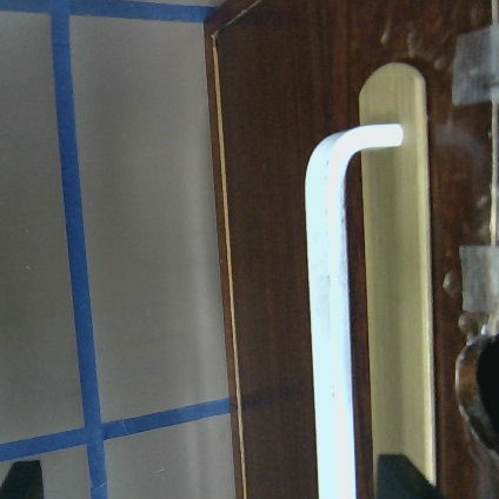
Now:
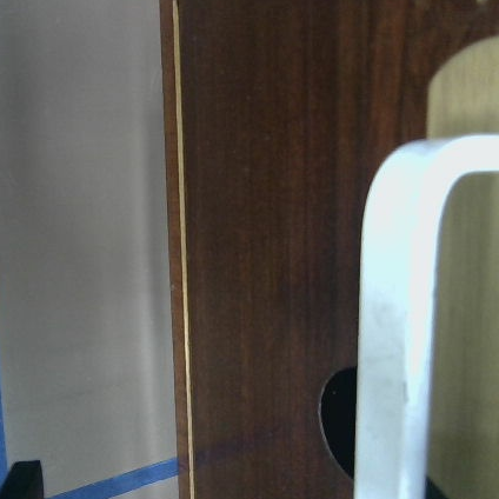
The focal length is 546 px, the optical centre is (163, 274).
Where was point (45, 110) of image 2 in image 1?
[122, 133]
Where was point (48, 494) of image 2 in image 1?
[128, 416]
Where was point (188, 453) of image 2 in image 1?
[237, 395]
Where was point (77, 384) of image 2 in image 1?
[148, 333]
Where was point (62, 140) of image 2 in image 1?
[135, 154]
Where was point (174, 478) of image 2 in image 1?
[227, 414]
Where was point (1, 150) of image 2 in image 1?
[92, 162]
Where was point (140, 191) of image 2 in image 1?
[193, 189]
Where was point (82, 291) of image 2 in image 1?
[151, 264]
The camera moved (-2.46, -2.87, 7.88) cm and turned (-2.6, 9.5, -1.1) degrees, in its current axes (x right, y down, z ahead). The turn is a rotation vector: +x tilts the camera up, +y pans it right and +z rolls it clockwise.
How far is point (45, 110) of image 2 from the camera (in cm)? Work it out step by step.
Same point in image 1: (122, 133)
Lens distortion: small
Corrected for the turn = (122, 133) rotated by (2.6, -9.5, 1.1) degrees = (31, 100)
Parallax in x = 31 − 45 = -14 px
Pixels from centre = 31 − 163 = -132 px
Depth = (focal length × move right − pixels from centre × move ahead) ÷ parallax = (546 × (-2.46) − (-132) × 7.88) ÷ (-14) = (-1343.16 − (-1040.16)) ÷ (-14) = -303 ÷ (-14) = 21.6 cm
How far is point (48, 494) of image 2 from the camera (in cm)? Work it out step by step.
Same point in image 1: (128, 416)
Lens distortion: small
Corrected for the turn = (128, 416) rotated by (2.6, -9.5, 1.1) degrees = (34, 391)
Parallax in y = 391 − 494 = -103 px
Pixels from centre = 391 − 274 = 117 px
Depth = (focal length × move down − pixels from centre × move ahead) ÷ parallax = (546 × (-2.87) − 117 × 7.88) ÷ (-103) = (-1567.02 − 921.96) ÷ (-103) = -2488.98 ÷ (-103) = 24.2 cm
